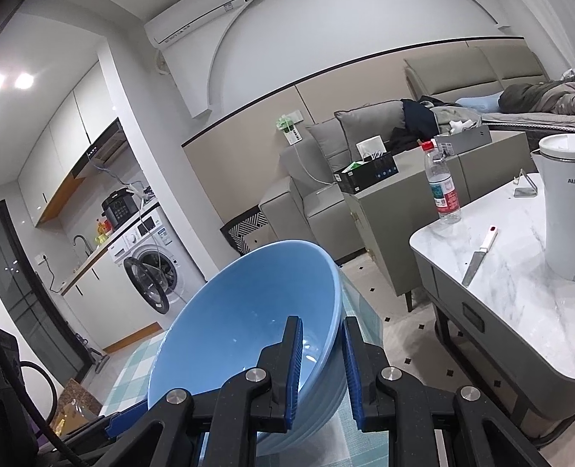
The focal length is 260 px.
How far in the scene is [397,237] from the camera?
2.452 feet

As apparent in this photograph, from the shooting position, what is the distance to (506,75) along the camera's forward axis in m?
1.480

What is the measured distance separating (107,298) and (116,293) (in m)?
0.175

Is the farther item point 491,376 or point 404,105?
point 404,105

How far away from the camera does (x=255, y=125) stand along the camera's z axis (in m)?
1.946

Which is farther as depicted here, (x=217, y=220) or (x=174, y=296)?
(x=217, y=220)

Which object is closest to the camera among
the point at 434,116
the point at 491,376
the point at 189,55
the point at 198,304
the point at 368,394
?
the point at 368,394

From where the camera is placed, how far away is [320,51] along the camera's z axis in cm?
174.8

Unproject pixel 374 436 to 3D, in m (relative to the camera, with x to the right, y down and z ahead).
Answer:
(0.077, 0.190, 0.180)

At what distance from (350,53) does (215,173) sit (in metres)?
1.500

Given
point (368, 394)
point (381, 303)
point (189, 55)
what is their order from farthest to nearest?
1. point (189, 55)
2. point (381, 303)
3. point (368, 394)

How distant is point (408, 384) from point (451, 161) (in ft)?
2.652

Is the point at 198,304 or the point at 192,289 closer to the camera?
the point at 198,304

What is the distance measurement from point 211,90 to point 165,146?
0.624 m

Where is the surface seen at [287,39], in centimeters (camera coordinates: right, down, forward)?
(-5.8, -161.7, 172.5)

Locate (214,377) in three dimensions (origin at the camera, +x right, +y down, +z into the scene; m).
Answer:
(-0.066, 0.120, 0.193)

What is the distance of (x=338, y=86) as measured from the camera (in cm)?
182.5

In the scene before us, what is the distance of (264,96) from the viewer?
1.878 metres

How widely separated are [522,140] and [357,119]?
91.6 cm

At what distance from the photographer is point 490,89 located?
1.540 metres

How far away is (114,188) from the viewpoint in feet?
6.978

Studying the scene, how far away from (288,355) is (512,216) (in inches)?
27.03

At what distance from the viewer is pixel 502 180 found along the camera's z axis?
25.86 inches
